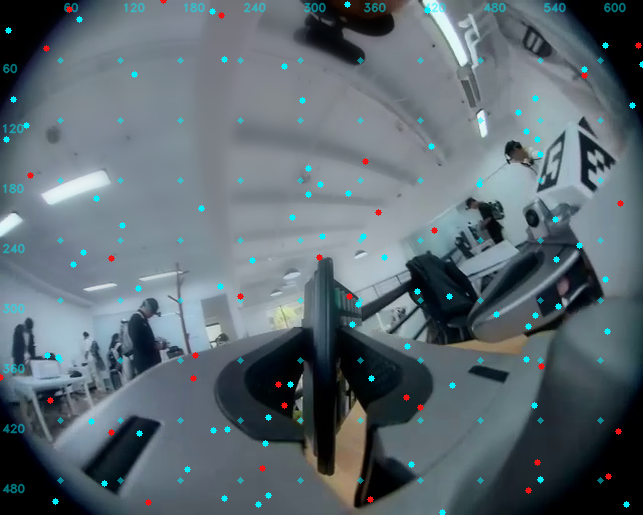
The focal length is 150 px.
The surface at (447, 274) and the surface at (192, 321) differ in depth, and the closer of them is the surface at (447, 274).
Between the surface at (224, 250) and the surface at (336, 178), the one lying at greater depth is the surface at (336, 178).
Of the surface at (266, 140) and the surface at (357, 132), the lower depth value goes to the surface at (266, 140).
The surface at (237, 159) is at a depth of 2.30 meters.
